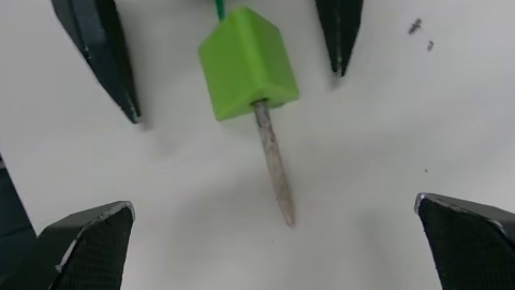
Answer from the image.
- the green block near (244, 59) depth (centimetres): 14
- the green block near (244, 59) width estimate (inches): 1
